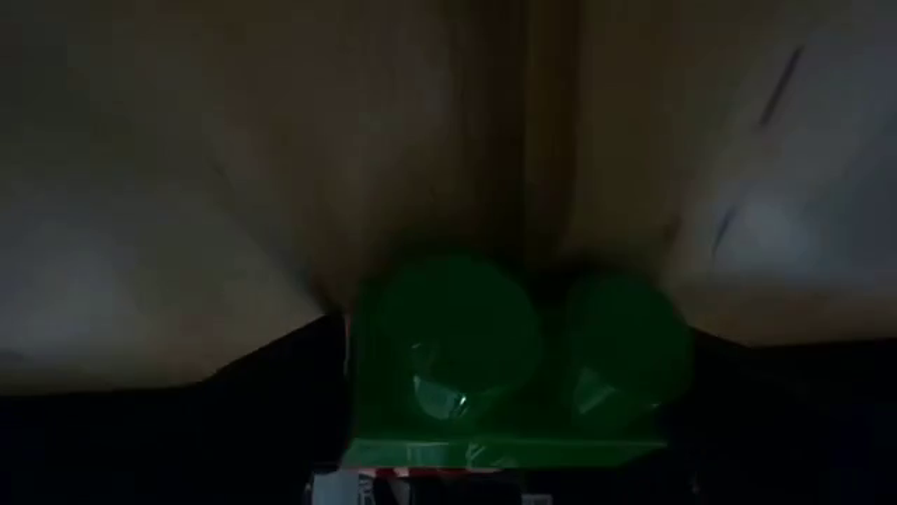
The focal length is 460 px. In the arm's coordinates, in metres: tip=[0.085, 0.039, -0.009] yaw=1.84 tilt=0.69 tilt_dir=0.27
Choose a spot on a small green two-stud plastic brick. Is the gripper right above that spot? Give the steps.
Small green two-stud plastic brick: pixel (512, 357)
Going straight down, the gripper lands at: (495, 317)
Offset right in the image ≈ -0.002 m
Offset up in the image ≈ 0.039 m, after correcting for the viewing angle (in raw pixels, the point is below the landing spot)
Image right, in the arm's axes = (cos(yaw), sin(yaw)) = (cos(1.84), sin(1.84)) = (-0.266, 0.964)
Image up, in the arm's axes = (-sin(yaw), cos(yaw)) = (-0.964, -0.266)
Move = offset right × image right + offset up × image up = -0.002 × (-0.266, 0.964) + 0.039 × (-0.964, -0.266) = (-0.037, -0.012) m
New position = tip + move = (0.085, 0.039) + (-0.037, -0.012) = (0.048, 0.027) m
Length of the move = √((-0.037)² + (-0.012)²) = 0.039 m
Lined up (within 0.02 m)? 0.039 ≥ 0.02, so no
